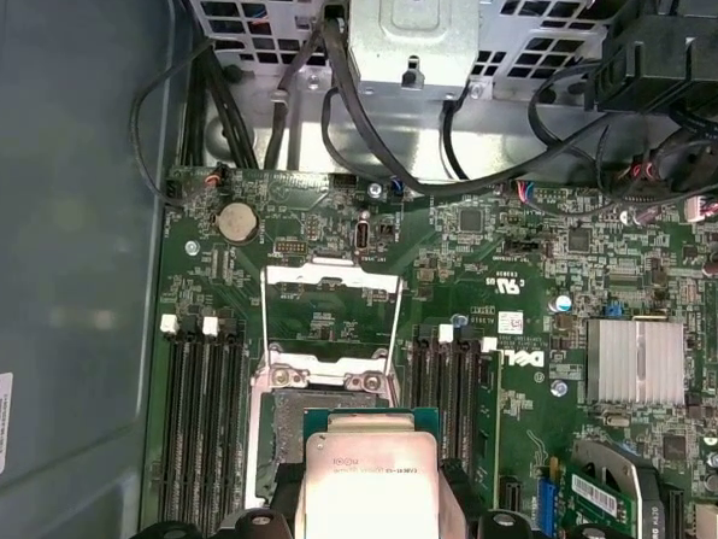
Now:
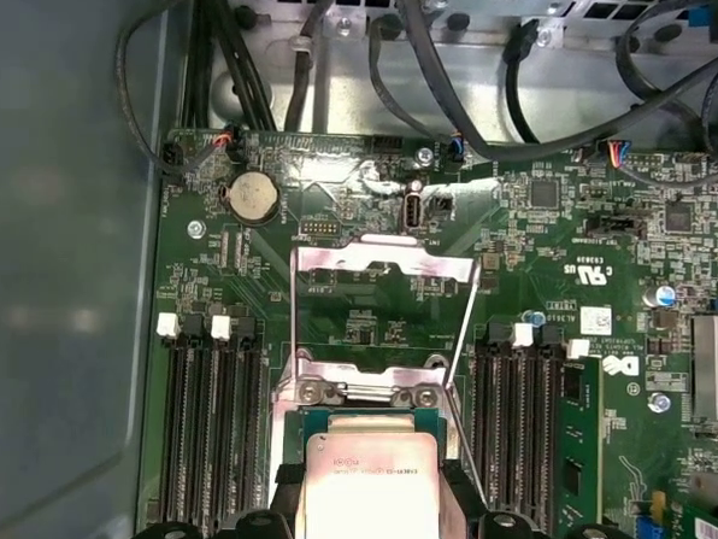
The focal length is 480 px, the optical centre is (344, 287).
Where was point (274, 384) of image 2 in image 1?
[252, 371]
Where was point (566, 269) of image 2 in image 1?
[487, 281]
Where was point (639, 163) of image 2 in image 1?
[548, 196]
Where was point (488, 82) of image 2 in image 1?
[431, 127]
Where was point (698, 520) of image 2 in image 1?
[573, 476]
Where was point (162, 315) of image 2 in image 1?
[164, 316]
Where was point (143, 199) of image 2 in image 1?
[150, 223]
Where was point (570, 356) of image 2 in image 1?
[483, 350]
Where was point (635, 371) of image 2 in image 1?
[541, 363]
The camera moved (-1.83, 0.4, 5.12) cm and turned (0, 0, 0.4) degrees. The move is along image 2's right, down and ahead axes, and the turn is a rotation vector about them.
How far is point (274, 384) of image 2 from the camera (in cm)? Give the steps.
Same point in image 1: (252, 371)
Lens distortion: small
Without the rotation = (252, 371) rotated by (0, 0, -0.4) degrees = (253, 372)
Shift in x = 253 − 274 = -21 px
Pixels from centre = 253 − 344 = -91 px
Depth = (focal length × move right − pixels from centre × move ahead) / shift = (480 × (-1.83) − (-91) × 5.12) / (-21) = (-878.4 − (-465.92)) / (-21) = -412.48 / (-21) = 19.6 cm
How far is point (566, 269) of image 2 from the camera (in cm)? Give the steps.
Same point in image 1: (487, 281)
Lens distortion: small
Without the rotation = (487, 281) rotated by (0, 0, -0.4) degrees = (487, 280)
Shift in x = 487 − 566 = -79 px
Pixels from centre = 487 − 344 = 143 px
Depth = (focal length × move right − pixels from centre × move ahead) / shift = (480 × (-1.83) − 143 × 5.12) / (-79) = (-878.4 − 732.16) / (-79) = -1610.56 / (-79) = 20.4 cm
